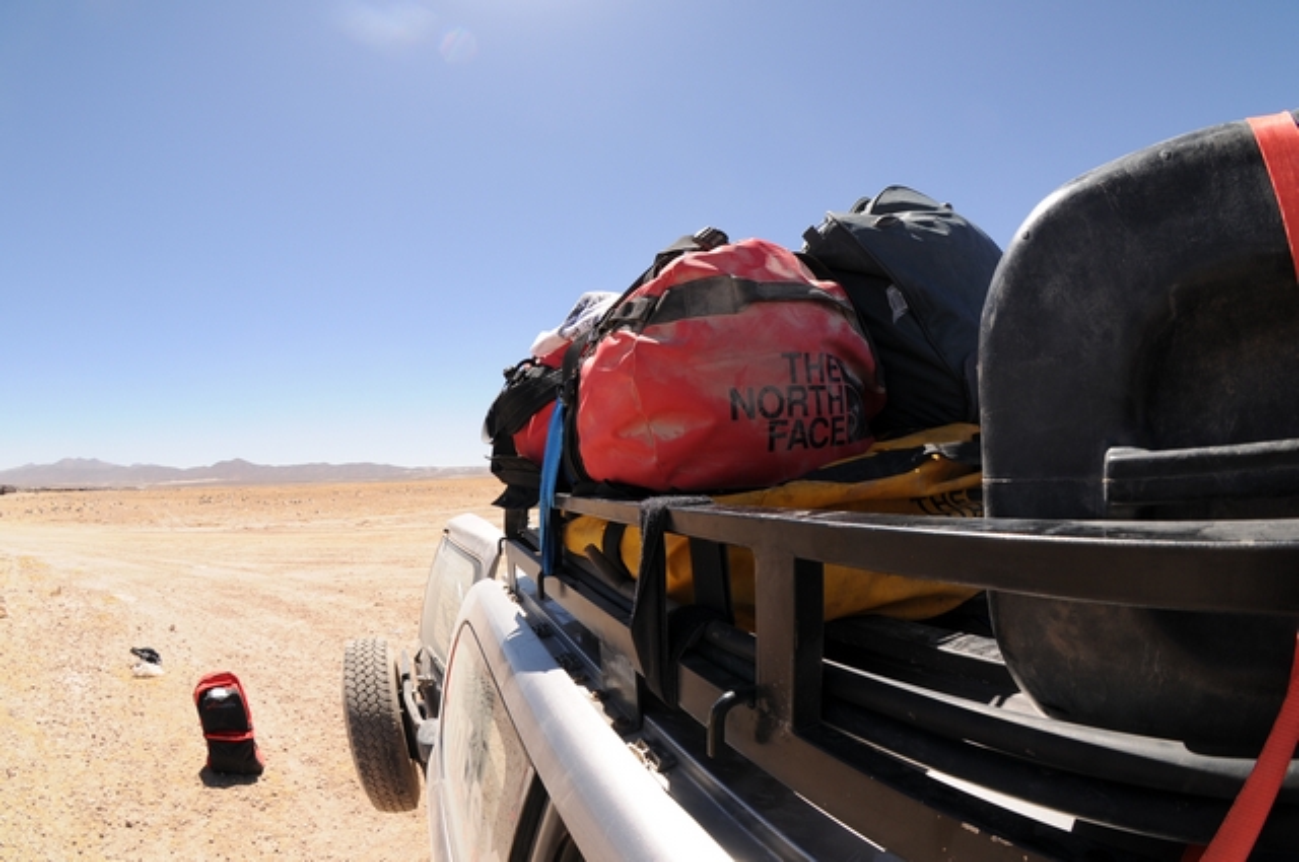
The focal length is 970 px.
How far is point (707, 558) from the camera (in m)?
1.413
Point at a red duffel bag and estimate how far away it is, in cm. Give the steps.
Position in the image: (721, 376)
Opposite edges: (571, 412), (863, 339)
Size in the image = sqrt((863 - 571)**2 + (412 - 339)**2) = 301 px
Physical size ~ 48.2 cm
Depth = focal length * physical size / size in the image = 970 * 48.2 / 301 = 155.3 cm
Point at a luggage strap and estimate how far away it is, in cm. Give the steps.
Position in the image: (713, 301)
Opposite edges: (609, 313), (851, 303)
Size in the image = sqrt((851 - 609)**2 + (313 - 303)**2) = 242 px
Physical size ~ 38.5 cm
Depth = focal length * physical size / size in the image = 970 * 38.5 / 242 = 154.3 cm
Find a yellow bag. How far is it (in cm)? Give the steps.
Position in the image: (837, 493)
Opposite edges: (569, 550), (979, 497)
Size in the image = sqrt((979 - 569)**2 + (550 - 497)**2) = 413 px
Physical size ~ 64.4 cm
Depth = focal length * physical size / size in the image = 970 * 64.4 / 413 = 151.3 cm
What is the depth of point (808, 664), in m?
1.048
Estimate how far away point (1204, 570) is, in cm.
69.9
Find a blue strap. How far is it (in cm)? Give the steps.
Position in the image: (549, 489)
Opposite edges: (547, 575), (559, 398)
Size in the image = sqrt((559 - 547)**2 + (575 - 398)**2) = 177 px
Physical size ~ 35.6 cm
Depth = focal length * physical size / size in the image = 970 * 35.6 / 177 = 195.1 cm
